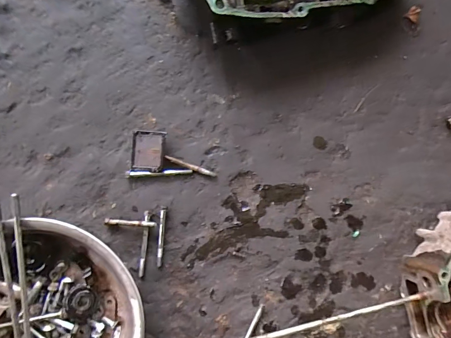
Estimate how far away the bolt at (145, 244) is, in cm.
33.9
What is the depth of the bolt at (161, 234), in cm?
34.0
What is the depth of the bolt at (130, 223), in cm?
33.7
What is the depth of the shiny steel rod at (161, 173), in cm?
34.2
